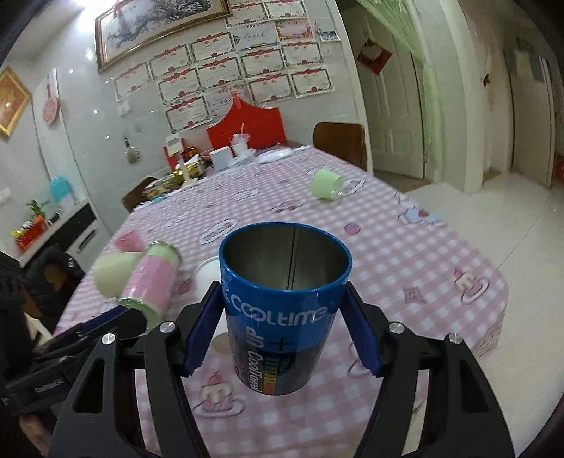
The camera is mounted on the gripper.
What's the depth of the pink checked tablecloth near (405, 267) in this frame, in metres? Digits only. 0.235
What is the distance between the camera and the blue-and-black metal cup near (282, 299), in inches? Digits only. 3.1
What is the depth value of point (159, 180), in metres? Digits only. 0.917
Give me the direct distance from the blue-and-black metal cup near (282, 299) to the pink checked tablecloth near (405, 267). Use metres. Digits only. 0.218
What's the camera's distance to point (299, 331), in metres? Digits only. 0.089
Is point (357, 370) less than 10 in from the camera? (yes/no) yes
